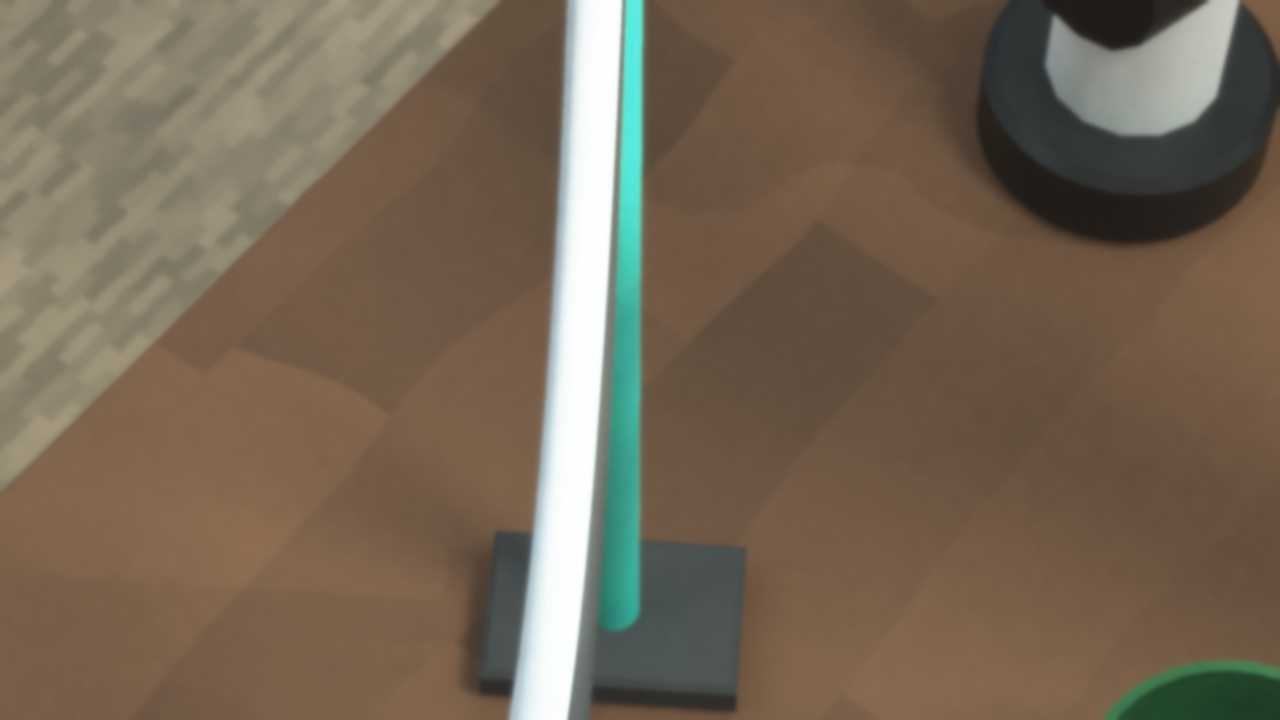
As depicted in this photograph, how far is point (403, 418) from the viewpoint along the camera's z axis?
1090 mm

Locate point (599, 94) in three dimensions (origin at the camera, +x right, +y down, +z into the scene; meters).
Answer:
(-0.009, -0.056, 0.734)

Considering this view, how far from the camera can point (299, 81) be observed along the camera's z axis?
2021 millimetres

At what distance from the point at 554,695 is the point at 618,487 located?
0.889 ft

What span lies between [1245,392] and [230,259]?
3.141 feet

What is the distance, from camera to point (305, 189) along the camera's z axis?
6.494 ft

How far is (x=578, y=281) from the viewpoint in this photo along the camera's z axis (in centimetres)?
74.1

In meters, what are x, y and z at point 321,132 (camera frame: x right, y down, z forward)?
(-0.183, -0.131, 2.001)

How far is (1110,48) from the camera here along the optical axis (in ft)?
3.430

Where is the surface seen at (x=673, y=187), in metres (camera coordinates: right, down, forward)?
(0.011, -0.056, 1.138)

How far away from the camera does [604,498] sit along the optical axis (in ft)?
2.607

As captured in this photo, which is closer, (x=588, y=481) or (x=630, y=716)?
(x=588, y=481)

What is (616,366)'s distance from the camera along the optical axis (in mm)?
910

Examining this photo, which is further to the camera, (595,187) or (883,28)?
(883,28)

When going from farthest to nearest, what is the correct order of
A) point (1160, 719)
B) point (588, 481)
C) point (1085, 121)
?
point (1085, 121), point (1160, 719), point (588, 481)

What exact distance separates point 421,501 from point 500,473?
0.026 m

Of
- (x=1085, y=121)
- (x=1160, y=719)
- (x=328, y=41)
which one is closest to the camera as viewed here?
(x=1160, y=719)

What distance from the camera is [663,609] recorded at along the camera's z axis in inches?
40.82

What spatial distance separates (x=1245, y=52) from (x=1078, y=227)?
7.9cm

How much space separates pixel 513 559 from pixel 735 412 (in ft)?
0.304

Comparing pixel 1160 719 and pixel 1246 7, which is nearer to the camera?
pixel 1160 719

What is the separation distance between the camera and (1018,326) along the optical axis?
3.639 feet

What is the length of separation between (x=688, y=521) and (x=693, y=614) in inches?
1.70
